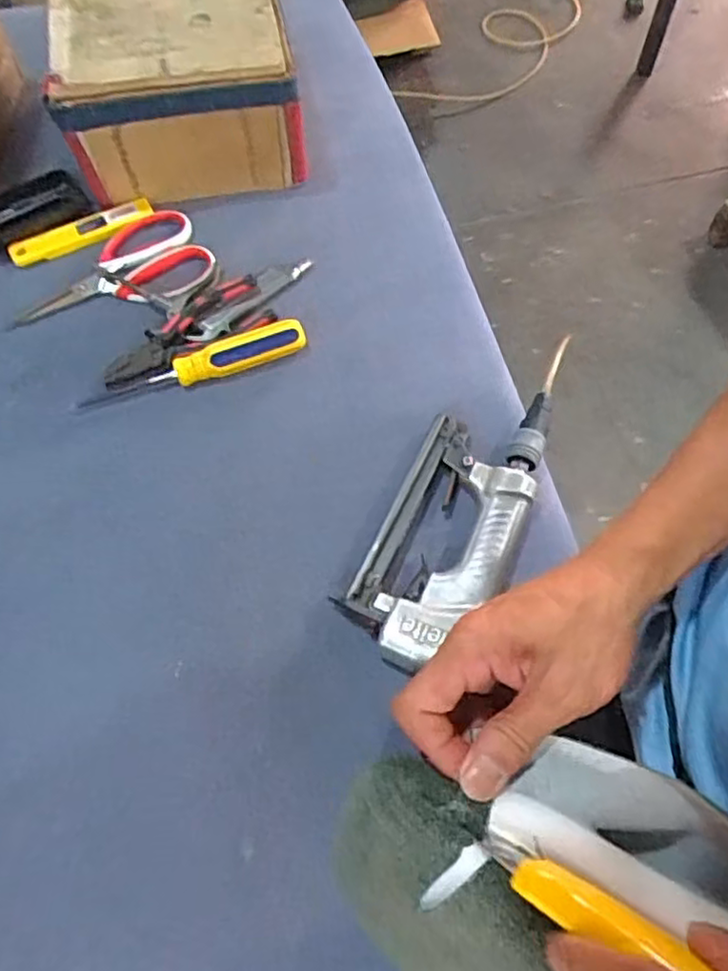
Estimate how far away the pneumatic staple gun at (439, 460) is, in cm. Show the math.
Opposite edges: (545, 390), (388, 662)
Physical size across the line of sight ≈ 24.6 cm
Apparent size = √((545 - 388)² + (662 - 390)²) = 314 px
Focal length ≈ 690 px
Depth = focal length × physical size / apparent size = 690 × 24.6 / 314 = 54.1 cm
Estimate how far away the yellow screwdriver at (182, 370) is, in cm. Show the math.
Opposite edges: (78, 410), (303, 327)
Physical size across the line of sight ≈ 20.7 cm
Apparent size = √((303 - 78)² + (410 - 327)²) = 240 px
Depth = focal length × physical size / apparent size = 690 × 20.7 / 240 = 59.5 cm
